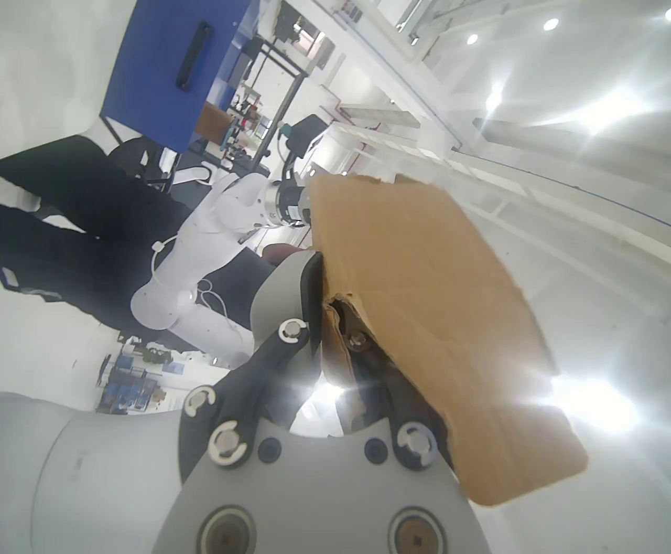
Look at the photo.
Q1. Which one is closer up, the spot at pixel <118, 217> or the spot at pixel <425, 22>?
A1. spot at pixel <118, 217>

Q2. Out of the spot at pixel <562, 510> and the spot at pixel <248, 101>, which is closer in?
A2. spot at pixel <562, 510>

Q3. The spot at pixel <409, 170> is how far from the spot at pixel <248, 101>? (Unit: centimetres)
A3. 411

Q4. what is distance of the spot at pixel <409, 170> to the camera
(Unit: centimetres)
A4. 644

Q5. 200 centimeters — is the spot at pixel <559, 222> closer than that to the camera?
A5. no

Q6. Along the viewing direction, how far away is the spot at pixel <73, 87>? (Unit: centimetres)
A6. 34

